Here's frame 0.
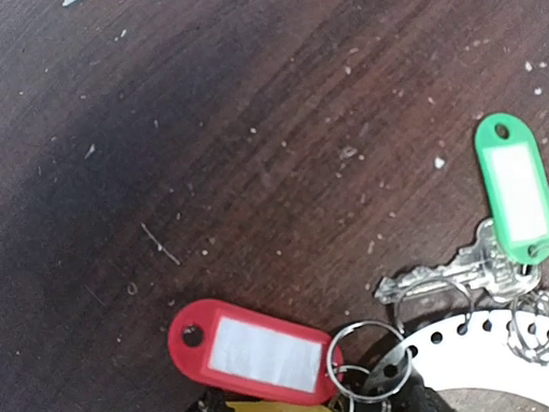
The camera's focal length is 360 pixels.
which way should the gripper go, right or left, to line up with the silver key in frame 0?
Right
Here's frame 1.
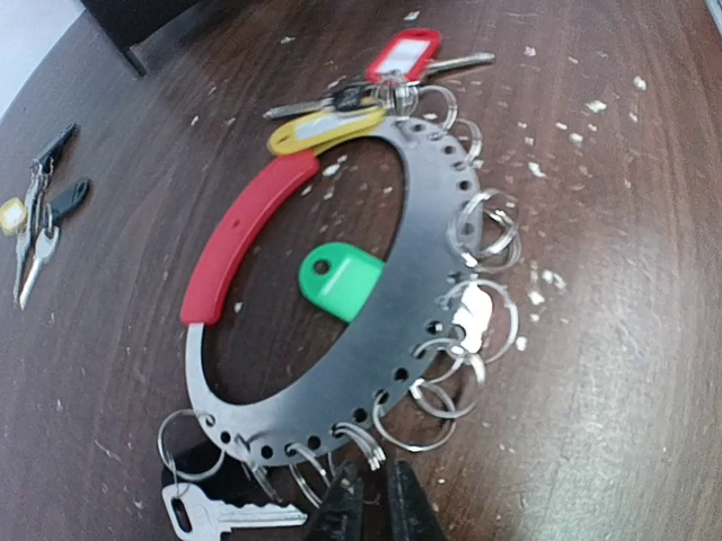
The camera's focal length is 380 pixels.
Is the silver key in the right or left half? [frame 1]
Left
